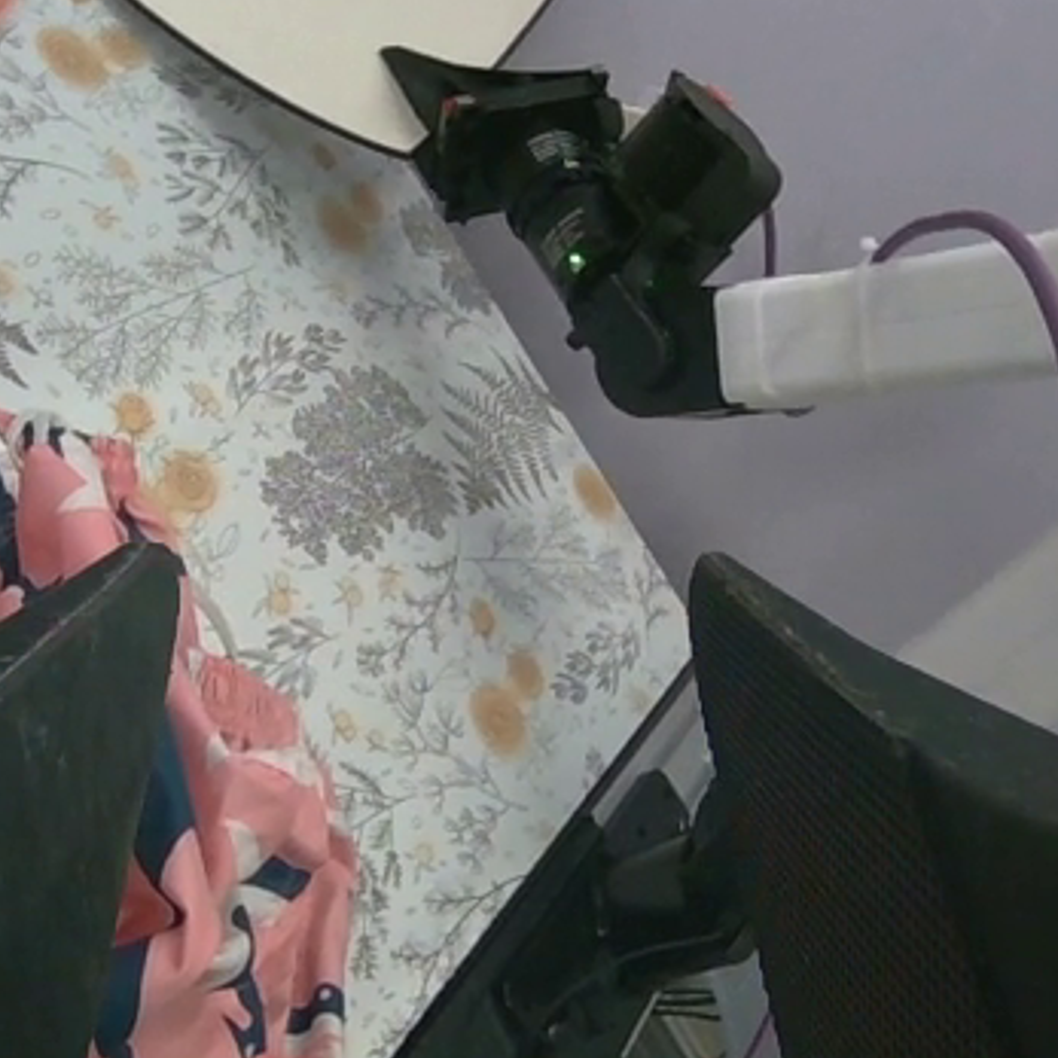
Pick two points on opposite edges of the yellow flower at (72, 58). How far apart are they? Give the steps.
Physical span: about 4.0 cm
Endpoints: (43, 29), (101, 87)
Apparent span = sqrt((101 - 43)^2 + (87 - 29)^2) = 82 px
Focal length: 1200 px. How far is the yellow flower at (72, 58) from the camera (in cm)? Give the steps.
Distance from the camera = focal length * physical span / apparent span = 1200 * 4.0 / 82 = 58.5 cm
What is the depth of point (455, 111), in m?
0.619
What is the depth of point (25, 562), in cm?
39.5
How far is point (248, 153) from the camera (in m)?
0.685
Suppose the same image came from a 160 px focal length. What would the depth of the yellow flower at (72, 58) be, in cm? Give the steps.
Distance from the camera = focal length * physical span / apparent span = 160 * 4.0 / 82 = 7.8 cm
